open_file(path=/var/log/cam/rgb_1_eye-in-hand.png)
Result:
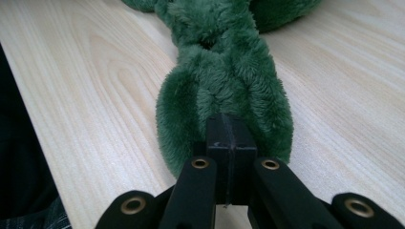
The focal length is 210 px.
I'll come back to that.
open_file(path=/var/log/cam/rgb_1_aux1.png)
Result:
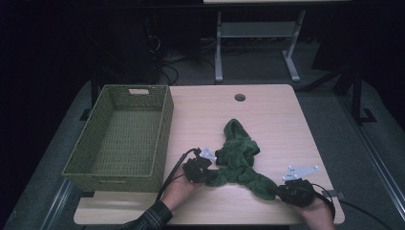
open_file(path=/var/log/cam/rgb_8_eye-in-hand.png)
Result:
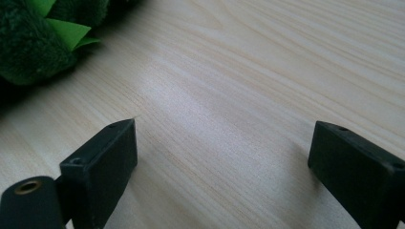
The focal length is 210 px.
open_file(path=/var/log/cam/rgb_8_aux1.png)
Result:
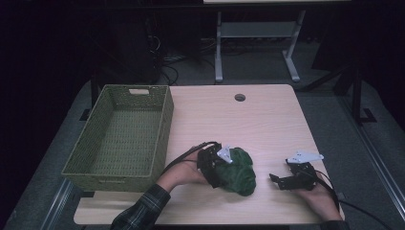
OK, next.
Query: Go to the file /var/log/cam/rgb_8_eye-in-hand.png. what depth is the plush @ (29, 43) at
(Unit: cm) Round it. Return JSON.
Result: {"result_cm": 10}
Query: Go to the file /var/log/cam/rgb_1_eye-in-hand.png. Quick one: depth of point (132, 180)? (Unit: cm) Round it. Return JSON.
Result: {"result_cm": 12}
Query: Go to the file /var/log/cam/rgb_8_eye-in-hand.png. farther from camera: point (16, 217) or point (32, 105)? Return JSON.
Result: {"result": "point (32, 105)"}
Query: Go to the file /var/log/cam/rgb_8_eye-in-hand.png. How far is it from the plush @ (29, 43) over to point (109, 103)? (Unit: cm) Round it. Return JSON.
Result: {"result_cm": 5}
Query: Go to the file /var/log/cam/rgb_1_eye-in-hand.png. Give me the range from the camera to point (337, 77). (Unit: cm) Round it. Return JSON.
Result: {"result_cm": 13}
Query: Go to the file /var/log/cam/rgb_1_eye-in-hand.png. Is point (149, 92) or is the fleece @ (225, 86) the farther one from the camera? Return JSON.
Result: {"result": "point (149, 92)"}
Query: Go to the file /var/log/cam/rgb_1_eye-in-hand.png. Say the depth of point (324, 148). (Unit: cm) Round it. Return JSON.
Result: {"result_cm": 11}
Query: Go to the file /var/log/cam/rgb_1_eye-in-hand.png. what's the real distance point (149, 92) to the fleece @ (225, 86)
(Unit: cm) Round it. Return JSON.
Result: {"result_cm": 7}
